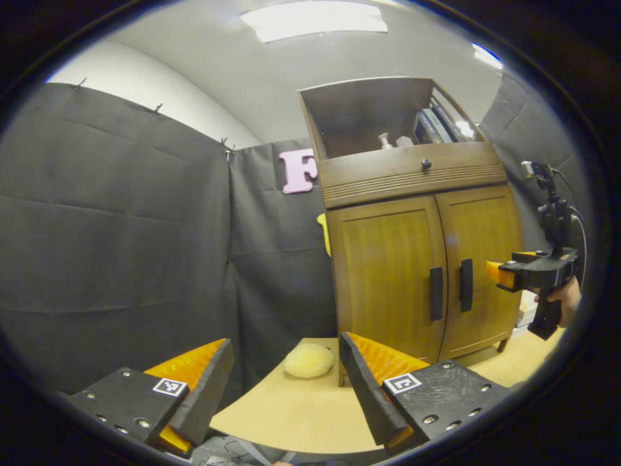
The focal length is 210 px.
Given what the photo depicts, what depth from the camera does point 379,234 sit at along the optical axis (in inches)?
12.12

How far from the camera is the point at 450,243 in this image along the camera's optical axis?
11.21 inches

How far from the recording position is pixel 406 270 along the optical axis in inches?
11.78

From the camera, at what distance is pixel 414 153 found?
302 millimetres

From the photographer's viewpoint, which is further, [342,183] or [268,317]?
[268,317]

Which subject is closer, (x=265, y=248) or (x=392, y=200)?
(x=392, y=200)

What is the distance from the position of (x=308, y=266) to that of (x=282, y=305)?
191 millimetres

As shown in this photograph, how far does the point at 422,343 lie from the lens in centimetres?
28.6

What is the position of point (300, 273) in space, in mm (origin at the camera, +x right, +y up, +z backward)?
(-33, -158, -699)

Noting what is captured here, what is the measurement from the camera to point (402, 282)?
300mm

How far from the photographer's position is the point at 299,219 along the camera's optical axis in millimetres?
704

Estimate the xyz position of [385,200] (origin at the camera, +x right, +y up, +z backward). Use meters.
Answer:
(0.119, 0.058, -0.311)

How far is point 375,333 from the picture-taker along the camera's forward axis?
11.84 inches

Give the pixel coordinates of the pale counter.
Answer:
[290, 414]

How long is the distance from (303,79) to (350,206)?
0.848 meters

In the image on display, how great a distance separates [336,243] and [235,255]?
0.525 m

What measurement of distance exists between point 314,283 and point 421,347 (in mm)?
454

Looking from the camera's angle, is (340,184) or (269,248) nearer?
(340,184)
